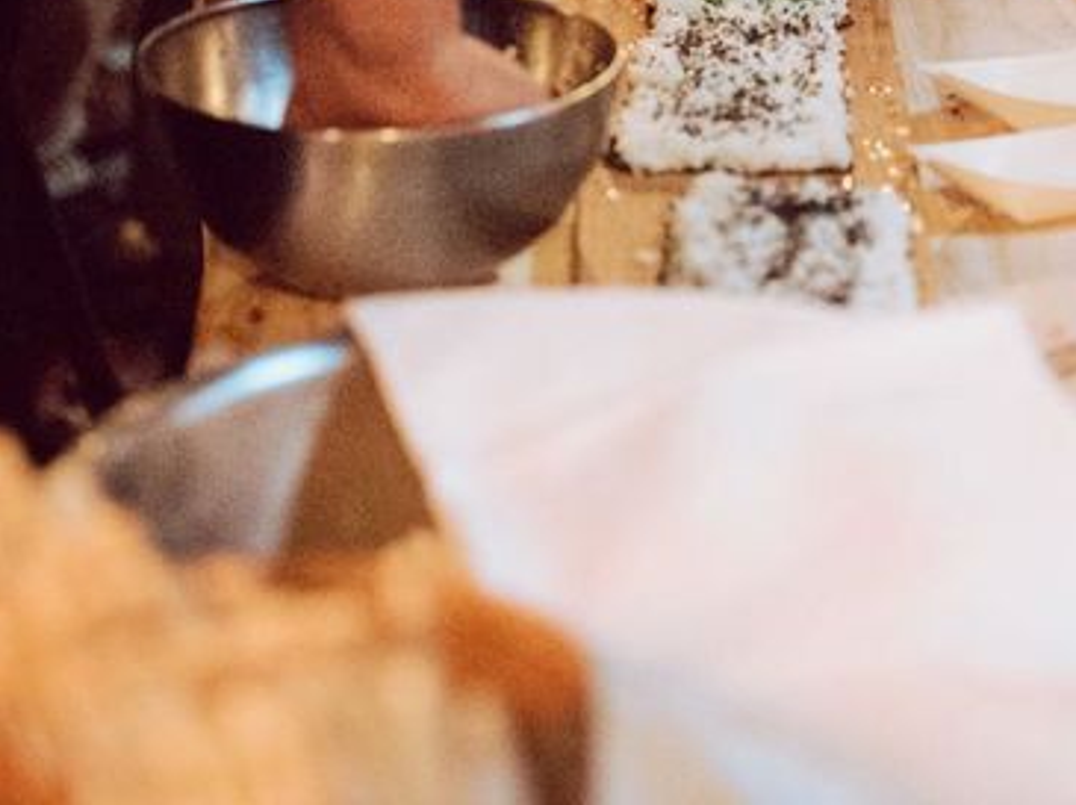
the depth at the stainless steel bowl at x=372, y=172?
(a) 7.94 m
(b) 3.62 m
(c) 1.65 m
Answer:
(c) 1.65 m
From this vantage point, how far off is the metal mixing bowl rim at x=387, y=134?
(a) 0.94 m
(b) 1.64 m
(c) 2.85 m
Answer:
(b) 1.64 m
